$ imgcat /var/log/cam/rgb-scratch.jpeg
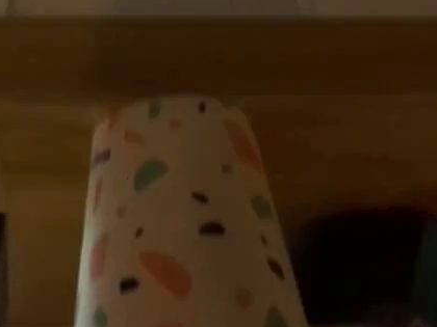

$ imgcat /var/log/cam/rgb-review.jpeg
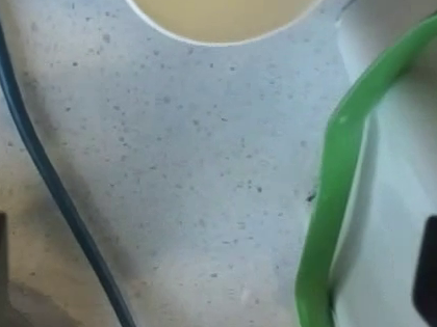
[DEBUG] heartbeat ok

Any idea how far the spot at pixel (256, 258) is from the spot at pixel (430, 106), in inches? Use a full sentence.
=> The actual distance between the spot at pixel (256, 258) and the spot at pixel (430, 106) is close to 8.7 inches.
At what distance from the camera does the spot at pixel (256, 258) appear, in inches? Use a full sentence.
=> The estimated depth of the spot at pixel (256, 258) from the camera is 20.0 inches.
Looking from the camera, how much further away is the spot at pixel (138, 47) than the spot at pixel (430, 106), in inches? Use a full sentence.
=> Depth-wise, the spot at pixel (138, 47) exceeds the spot at pixel (430, 106) by 3.1 inches.
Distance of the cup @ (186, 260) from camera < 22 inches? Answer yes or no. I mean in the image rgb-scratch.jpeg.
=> Yes
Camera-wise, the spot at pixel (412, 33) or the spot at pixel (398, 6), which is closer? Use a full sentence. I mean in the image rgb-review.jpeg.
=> From the camera's viewpoint, the closer of the spot at pixel (412, 33) and the spot at pixel (398, 6) is the spot at pixel (412, 33).
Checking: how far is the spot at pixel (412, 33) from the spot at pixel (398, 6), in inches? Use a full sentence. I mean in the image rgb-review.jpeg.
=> A straight line from the spot at pixel (412, 33) to the spot at pixel (398, 6) would be 2.1 inches long.
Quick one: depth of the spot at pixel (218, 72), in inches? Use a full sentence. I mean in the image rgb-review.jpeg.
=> Along the camera's viewing axis, the spot at pixel (218, 72) is 16.2 inches out.
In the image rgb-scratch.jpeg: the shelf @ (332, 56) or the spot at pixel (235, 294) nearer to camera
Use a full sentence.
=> In the comparison between the shelf @ (332, 56) and the spot at pixel (235, 294), the closer to the camera is the spot at pixel (235, 294).
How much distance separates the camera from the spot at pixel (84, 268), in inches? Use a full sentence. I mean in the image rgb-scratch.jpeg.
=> Looking through the camera, the spot at pixel (84, 268) is about 9.8 inches away.
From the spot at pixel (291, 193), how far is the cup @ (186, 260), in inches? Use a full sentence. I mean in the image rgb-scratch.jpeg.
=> In the real scene, the spot at pixel (291, 193) and the cup @ (186, 260) are separated by 5.2 inches, point to point.
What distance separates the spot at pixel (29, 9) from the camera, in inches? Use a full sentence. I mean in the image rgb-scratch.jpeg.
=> The distance between the lens and the spot at pixel (29, 9) is 26.8 inches.
